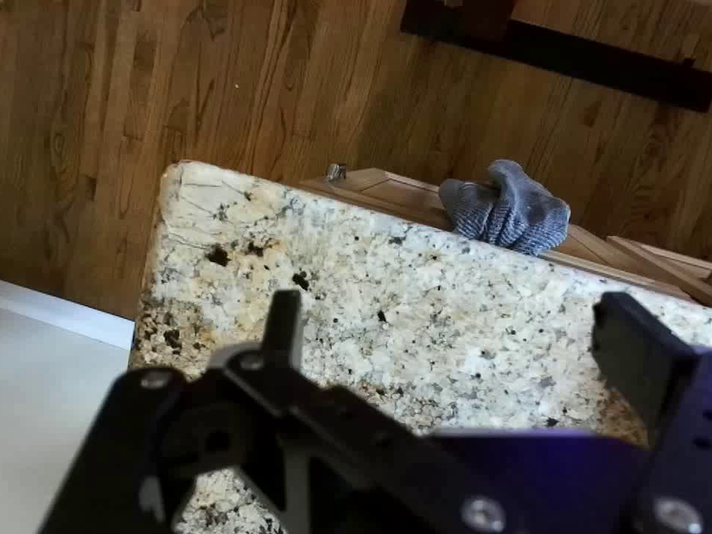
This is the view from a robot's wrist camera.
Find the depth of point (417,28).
1307 millimetres
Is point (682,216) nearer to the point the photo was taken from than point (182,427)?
no
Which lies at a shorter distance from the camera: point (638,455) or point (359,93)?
point (638,455)
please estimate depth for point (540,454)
92 millimetres
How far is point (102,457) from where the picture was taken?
86 millimetres
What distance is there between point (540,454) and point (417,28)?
1362 millimetres
